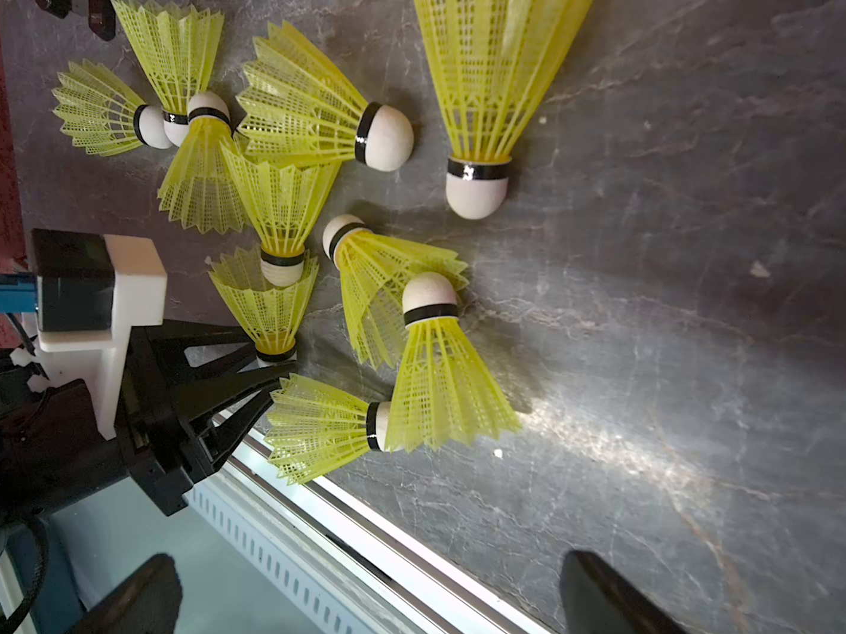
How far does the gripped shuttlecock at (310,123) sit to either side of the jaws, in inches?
1.2 in to the left
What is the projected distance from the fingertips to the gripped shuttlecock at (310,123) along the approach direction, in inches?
6.1 in
